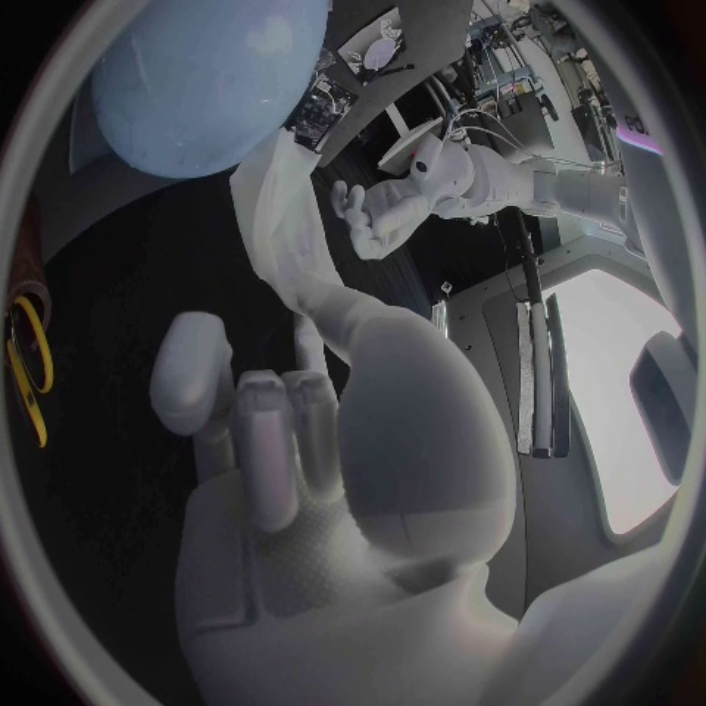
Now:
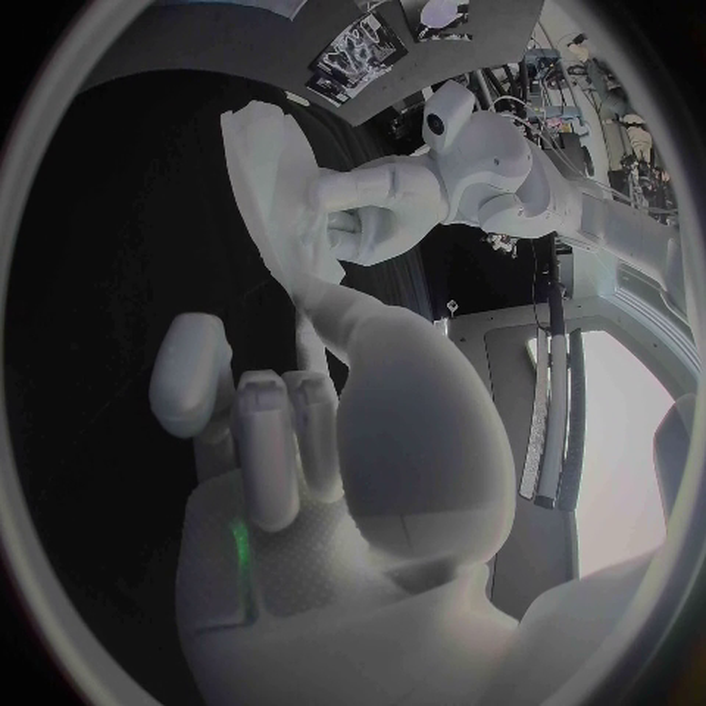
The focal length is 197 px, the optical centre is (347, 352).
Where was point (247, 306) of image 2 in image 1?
[264, 354]
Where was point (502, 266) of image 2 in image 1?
[486, 238]
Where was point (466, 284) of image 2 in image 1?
[456, 262]
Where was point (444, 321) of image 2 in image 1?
[442, 303]
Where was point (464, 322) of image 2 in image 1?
[461, 299]
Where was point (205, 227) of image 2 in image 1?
[214, 297]
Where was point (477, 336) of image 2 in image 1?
[475, 308]
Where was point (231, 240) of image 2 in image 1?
[238, 301]
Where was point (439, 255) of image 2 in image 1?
[424, 242]
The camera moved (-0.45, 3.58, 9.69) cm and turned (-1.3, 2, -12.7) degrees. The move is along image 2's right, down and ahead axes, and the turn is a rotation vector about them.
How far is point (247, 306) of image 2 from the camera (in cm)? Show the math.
Same point in image 1: (264, 354)
Lens distortion: too large to triangulate
Estimated depth ≈ 56.4 cm
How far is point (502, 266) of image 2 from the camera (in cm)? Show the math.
Same point in image 1: (486, 238)
Lens distortion: too large to triangulate
Estimated depth ≈ 217.0 cm
